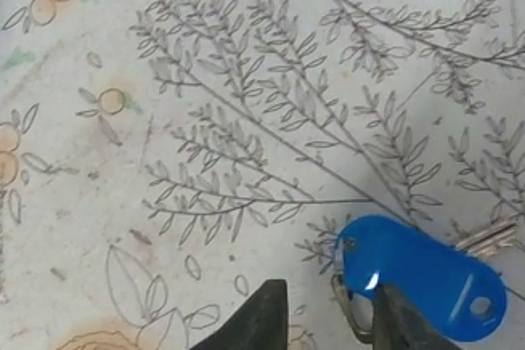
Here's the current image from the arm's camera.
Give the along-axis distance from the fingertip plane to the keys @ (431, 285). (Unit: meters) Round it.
Roughly 0.01 meters.
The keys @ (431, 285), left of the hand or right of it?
Looks like right.
